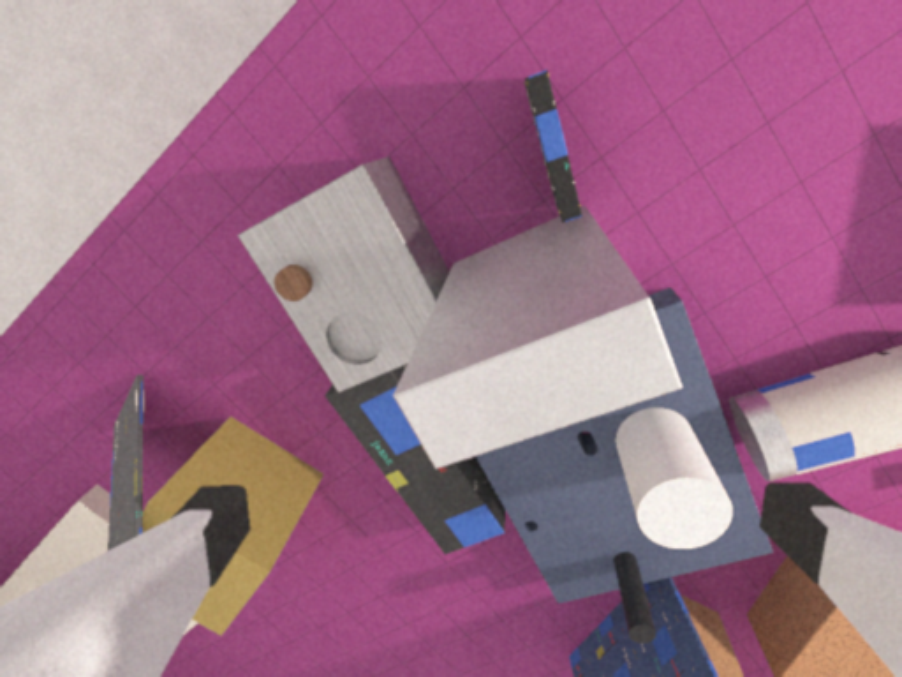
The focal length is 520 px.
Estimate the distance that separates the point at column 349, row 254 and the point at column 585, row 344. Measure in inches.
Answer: 6.3
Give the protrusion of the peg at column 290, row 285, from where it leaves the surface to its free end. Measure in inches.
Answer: 0.3
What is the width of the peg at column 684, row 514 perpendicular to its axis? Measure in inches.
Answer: 1.9
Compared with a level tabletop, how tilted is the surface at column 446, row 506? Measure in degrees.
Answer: 0
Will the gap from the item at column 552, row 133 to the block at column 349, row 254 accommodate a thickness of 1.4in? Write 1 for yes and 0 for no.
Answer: 1
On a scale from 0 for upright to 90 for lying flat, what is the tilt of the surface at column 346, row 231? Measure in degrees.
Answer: 90
